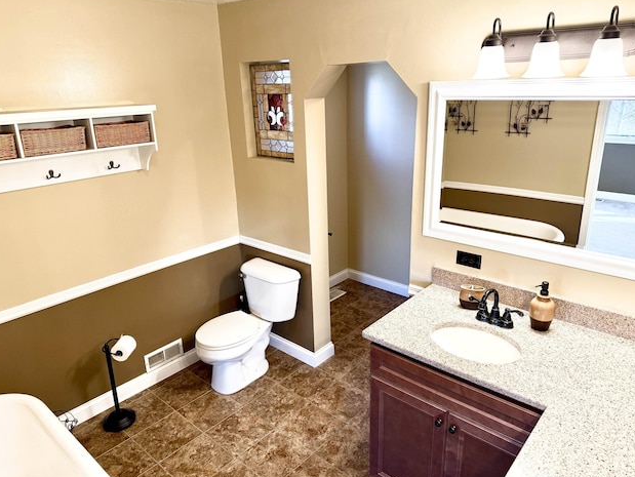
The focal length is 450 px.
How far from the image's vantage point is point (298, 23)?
8.83ft

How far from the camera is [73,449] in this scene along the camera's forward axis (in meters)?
1.97

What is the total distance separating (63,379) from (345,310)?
2.34 m

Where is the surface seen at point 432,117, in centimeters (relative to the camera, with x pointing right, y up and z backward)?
(58, 61, -225)

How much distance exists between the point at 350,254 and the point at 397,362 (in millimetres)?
2779

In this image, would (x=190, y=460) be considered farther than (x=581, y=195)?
Yes

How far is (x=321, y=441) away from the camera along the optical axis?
2.72 metres

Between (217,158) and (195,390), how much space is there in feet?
5.50

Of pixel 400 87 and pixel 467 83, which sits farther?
pixel 400 87

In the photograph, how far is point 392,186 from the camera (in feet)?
13.7

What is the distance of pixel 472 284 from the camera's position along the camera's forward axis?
7.72 ft

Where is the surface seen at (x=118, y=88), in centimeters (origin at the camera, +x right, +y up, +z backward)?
(-120, 90, -272)

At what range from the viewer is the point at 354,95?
4191 mm

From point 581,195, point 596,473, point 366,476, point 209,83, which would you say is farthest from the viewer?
point 209,83

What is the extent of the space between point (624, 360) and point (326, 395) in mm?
1844

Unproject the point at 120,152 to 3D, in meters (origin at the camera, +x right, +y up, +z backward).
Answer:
(-1.21, 0.53, -2.77)

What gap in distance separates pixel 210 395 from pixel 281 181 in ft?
5.18

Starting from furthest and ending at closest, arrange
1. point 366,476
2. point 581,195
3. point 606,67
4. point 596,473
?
point 366,476, point 581,195, point 606,67, point 596,473

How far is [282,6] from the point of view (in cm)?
274

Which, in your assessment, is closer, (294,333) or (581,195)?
(581,195)

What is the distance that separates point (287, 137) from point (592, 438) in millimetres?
2372

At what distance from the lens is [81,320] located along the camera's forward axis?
2.80m

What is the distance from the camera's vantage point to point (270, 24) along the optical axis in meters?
2.84
